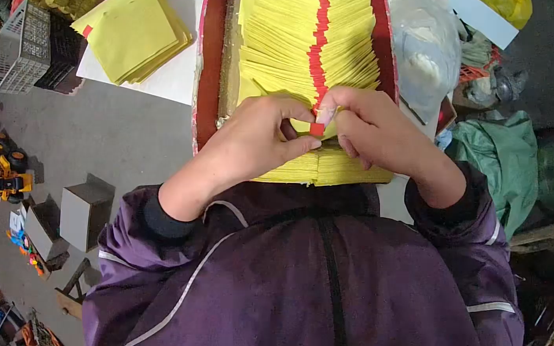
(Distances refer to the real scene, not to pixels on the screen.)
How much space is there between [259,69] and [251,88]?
0.026m

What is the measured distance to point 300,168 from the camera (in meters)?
0.281

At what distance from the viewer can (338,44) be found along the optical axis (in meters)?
0.270

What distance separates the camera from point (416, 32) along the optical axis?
1.302 feet

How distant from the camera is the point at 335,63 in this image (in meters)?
0.273

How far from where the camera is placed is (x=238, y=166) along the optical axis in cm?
21.3

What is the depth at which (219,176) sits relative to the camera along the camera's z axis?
0.210 m

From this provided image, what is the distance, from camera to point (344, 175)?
0.943 ft

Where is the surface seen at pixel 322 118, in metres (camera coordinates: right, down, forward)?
(0.049, -0.059, 0.253)

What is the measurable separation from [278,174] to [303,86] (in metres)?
0.109

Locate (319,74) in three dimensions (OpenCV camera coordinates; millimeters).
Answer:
(52, -121, 276)

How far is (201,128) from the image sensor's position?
0.321 meters

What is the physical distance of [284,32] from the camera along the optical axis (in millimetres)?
268

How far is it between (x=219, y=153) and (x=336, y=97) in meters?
0.129

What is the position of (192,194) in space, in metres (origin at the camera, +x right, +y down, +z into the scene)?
(-0.077, 0.020, 0.211)
